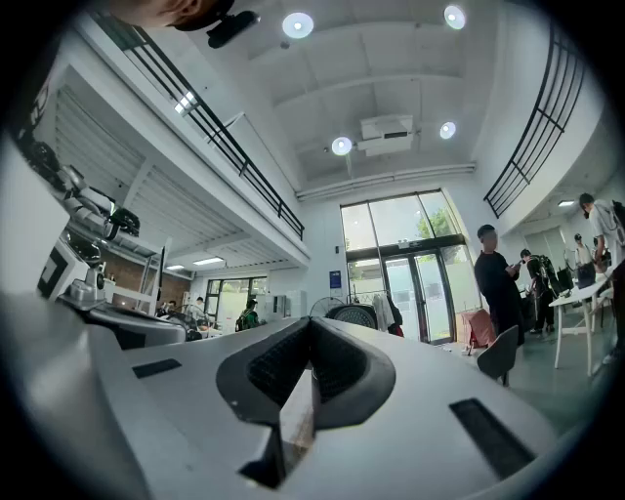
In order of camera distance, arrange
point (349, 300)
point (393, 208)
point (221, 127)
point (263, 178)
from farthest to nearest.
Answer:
point (393, 208) > point (349, 300) > point (263, 178) > point (221, 127)

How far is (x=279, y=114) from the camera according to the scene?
3.048 meters

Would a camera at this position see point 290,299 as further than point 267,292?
No

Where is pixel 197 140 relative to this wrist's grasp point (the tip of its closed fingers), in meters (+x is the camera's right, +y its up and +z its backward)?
(-1.269, 1.253, -1.072)

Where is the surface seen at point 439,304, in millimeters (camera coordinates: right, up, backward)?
(3032, -1346, -2737)

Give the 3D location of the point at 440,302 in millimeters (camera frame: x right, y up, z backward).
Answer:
(3065, -1304, -2744)

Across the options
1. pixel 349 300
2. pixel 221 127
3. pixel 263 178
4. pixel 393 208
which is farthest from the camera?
pixel 393 208

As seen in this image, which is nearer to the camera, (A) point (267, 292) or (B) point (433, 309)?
(B) point (433, 309)

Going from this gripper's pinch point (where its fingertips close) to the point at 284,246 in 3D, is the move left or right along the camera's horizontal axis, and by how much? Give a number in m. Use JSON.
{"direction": "left", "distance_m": 0.543}

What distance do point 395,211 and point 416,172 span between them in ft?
4.466

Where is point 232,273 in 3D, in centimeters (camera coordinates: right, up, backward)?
(-292.4, -97.2, -503.1)

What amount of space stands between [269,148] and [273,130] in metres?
0.652

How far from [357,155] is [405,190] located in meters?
1.884

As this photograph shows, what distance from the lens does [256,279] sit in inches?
187.71

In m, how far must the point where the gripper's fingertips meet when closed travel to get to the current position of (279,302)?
3.669

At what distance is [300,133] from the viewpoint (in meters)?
3.597

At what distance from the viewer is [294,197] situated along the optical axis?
4542 millimetres

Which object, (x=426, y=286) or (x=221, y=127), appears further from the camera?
(x=426, y=286)

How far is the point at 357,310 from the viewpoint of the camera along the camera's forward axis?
70.8 cm

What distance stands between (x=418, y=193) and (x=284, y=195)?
4149 millimetres

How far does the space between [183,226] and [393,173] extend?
5.433m

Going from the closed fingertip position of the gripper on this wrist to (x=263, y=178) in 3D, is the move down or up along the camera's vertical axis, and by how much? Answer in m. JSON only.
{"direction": "up", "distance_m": 1.452}

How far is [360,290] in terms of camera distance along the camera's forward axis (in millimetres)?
3539

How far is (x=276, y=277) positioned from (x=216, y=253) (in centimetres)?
182.6

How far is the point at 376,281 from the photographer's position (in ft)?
11.510

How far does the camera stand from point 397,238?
3.703 metres

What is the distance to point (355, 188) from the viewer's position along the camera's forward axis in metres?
4.300
